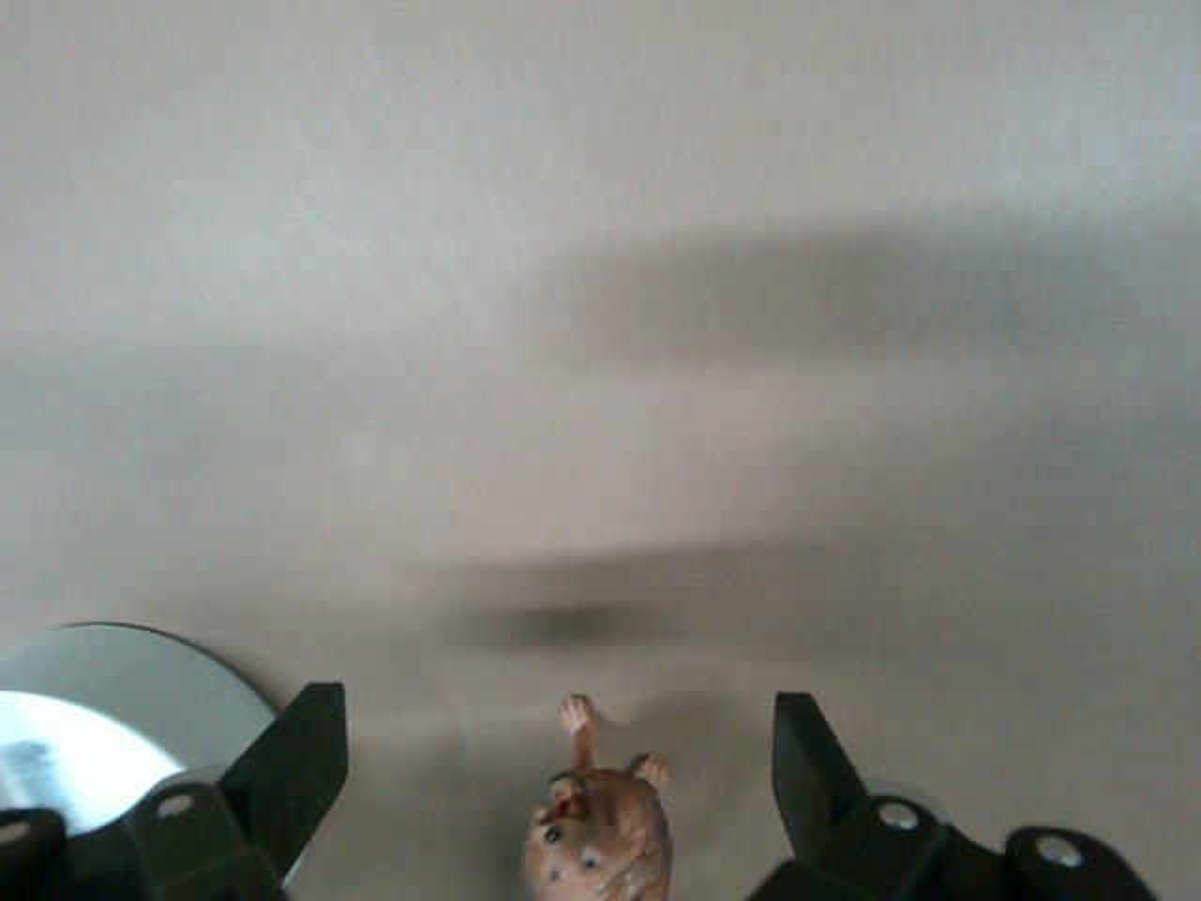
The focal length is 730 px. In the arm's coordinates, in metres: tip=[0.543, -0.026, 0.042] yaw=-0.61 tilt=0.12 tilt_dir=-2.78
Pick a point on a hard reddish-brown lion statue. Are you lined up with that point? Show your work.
Hard reddish-brown lion statue: at (601, 826)
Going straight down, the gripper lands at: (581, 643)
Error right in the picture ≈ 0.010 m
Error up in the picture ≈ -0.013 m
Picture right, in the arm's axes = (cos(yaw), sin(yaw)) = (cos(-0.61), sin(-0.61)) = (0.820, -0.573)
Picture up, in the arm's axes = (-sin(yaw), cos(yaw)) = (0.573, 0.820)
Move = error right * picture right + error up * picture up = 0.010 * (0.820, -0.573) + (-0.013) * (0.573, 0.820) = (0.001, -0.016) m
New position = tip + move = (0.543, -0.026) + (0.001, -0.016) = (0.544, -0.042) m
Length of the move = sqrt(0.001^2 + (-0.016)^2) = 0.016 m
Lined up (within 0.02 m)? 0.016 < 0.02, so yes
